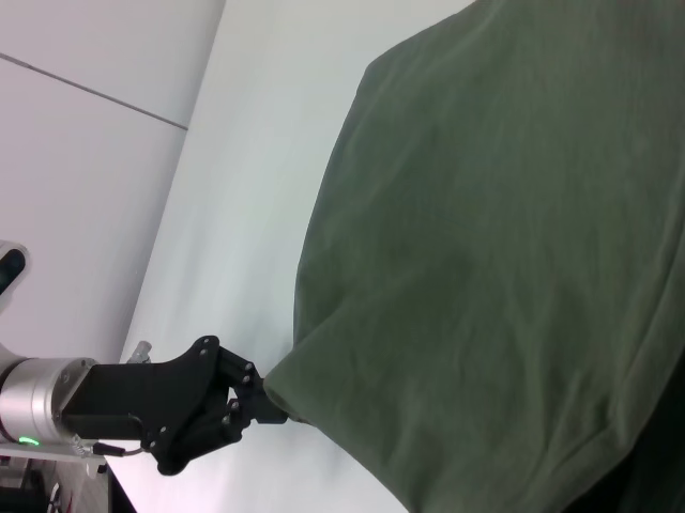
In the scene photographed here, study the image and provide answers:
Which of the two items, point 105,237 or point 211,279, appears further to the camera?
point 105,237

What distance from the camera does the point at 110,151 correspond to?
0.771 metres

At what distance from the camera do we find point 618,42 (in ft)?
0.927

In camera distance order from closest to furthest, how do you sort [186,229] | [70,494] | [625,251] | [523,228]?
[625,251] → [523,228] → [186,229] → [70,494]

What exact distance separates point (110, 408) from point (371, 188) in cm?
21.6

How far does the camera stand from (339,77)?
50.1 cm

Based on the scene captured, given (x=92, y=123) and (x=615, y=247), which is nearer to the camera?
(x=615, y=247)

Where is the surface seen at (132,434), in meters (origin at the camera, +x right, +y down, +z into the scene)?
(-0.134, 0.109, 0.406)

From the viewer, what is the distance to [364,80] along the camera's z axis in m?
0.447

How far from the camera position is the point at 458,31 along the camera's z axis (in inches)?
14.93

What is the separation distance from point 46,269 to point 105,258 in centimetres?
6.5

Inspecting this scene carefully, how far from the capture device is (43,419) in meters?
0.429

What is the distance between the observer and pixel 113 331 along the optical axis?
0.796 meters

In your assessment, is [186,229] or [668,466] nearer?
[668,466]

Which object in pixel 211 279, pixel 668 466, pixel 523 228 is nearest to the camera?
pixel 668 466

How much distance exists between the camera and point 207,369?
0.402 m

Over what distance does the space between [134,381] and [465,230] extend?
0.784ft

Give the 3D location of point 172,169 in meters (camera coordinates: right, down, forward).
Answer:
(-0.219, -0.112, 0.811)

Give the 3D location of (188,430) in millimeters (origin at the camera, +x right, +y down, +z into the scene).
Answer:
(-96, 103, 390)

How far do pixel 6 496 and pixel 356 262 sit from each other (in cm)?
398.7

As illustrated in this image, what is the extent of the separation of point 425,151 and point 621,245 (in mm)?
141

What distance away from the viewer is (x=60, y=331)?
762 millimetres

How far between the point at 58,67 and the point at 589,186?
65.2 centimetres
